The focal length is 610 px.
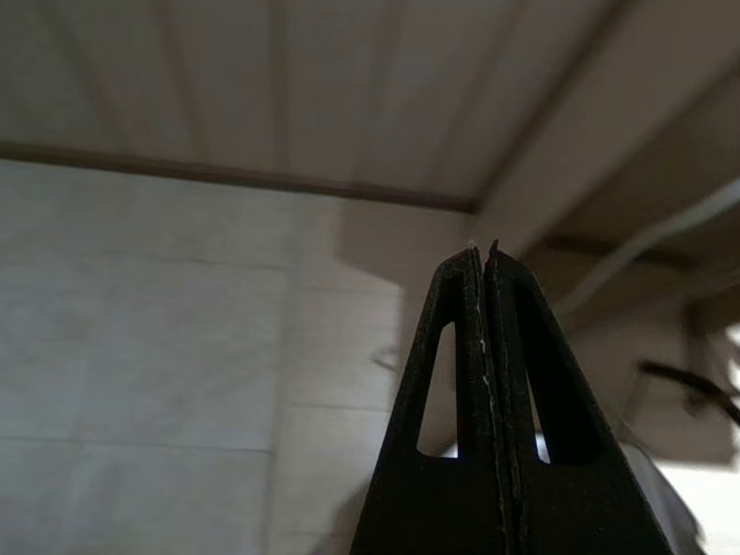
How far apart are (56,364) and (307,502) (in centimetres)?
46.5

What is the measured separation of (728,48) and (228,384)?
0.897 m

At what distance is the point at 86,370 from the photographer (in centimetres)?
103.2

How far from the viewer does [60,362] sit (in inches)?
40.49

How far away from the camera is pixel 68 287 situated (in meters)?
1.054

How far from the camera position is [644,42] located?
47.1 cm

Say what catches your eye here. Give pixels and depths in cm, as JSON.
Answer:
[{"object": "tiled floor", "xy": [59, 369], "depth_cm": 102.7}]

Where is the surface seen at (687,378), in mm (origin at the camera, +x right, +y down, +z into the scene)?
(627, 199, 1143)

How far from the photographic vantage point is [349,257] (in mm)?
1123

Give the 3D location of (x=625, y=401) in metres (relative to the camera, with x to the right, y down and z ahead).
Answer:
(0.493, 0.238, 1.129)

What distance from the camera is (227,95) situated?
745 mm

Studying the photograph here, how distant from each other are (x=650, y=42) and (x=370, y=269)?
71.6 cm

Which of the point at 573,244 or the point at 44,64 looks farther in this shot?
the point at 573,244

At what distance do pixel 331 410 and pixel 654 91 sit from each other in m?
0.777

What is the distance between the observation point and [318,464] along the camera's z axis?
104.8cm

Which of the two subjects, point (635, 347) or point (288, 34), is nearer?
point (288, 34)

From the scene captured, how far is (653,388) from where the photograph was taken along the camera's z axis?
114.2 cm
